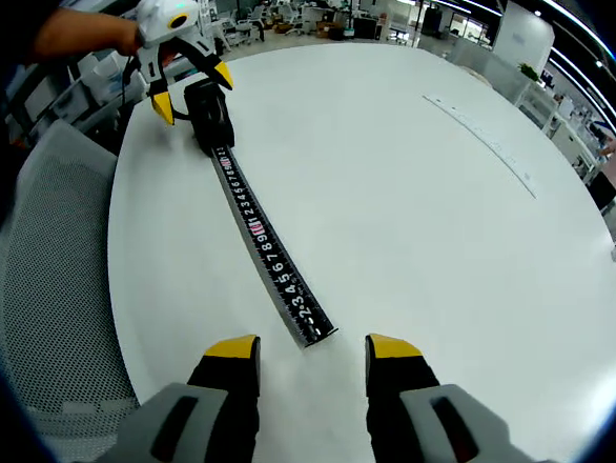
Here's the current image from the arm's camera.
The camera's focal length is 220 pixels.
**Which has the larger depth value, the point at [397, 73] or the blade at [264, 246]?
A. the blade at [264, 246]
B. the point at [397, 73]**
B. the point at [397, 73]

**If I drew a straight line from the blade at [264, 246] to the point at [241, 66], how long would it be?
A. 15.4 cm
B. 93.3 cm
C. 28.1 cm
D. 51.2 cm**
D. 51.2 cm

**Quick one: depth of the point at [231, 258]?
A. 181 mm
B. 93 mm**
A. 181 mm

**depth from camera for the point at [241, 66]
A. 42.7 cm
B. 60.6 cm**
A. 42.7 cm

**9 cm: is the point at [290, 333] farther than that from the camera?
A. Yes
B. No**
A. Yes

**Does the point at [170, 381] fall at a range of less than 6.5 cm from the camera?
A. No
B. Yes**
A. No

